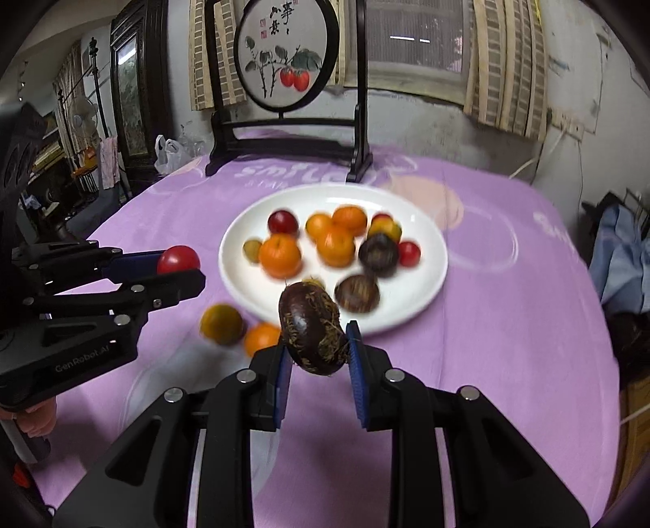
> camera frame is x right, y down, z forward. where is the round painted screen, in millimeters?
[-68, -393, 334]
